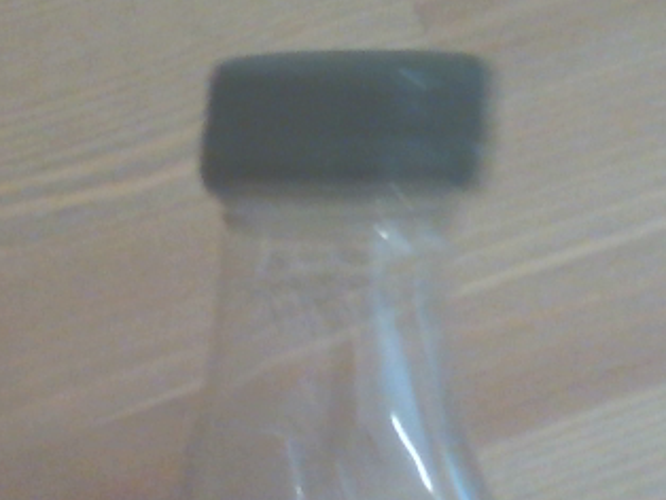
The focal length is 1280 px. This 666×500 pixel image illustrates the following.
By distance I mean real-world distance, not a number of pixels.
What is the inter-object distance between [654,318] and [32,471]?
154 millimetres

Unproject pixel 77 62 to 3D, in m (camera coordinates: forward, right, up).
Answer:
(0.328, -0.066, 0.049)

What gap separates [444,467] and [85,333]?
0.089 metres

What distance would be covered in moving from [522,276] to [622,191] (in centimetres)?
3.7

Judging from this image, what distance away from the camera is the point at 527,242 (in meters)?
0.325

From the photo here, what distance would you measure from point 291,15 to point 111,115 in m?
0.057

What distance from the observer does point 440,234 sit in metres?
0.324

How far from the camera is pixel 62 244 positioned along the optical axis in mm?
308

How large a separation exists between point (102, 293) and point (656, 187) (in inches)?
5.65

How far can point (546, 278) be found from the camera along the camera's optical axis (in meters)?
0.322

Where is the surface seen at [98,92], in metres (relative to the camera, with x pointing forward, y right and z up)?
(0.326, -0.060, 0.041)

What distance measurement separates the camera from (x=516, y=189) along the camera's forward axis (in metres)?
0.331

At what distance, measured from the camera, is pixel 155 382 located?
0.298 meters

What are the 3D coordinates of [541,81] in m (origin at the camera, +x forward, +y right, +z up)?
(0.344, 0.055, 0.045)

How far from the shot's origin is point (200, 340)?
11.94 inches

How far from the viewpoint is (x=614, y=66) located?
34.9 centimetres

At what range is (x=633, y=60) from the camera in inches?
13.80
